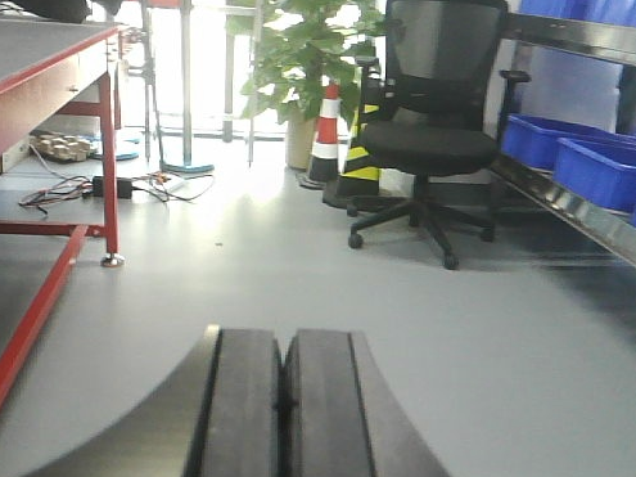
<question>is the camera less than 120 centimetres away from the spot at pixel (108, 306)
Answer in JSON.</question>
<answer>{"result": false}</answer>
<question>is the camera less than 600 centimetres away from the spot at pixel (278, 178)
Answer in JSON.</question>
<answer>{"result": true}</answer>
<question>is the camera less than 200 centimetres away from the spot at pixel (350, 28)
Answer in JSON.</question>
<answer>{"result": false}</answer>
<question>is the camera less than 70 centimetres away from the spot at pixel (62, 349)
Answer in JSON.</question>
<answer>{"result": false}</answer>
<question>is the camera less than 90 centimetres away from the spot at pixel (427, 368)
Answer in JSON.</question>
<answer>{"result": false}</answer>
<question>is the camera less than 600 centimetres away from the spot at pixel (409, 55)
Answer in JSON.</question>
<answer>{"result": true}</answer>
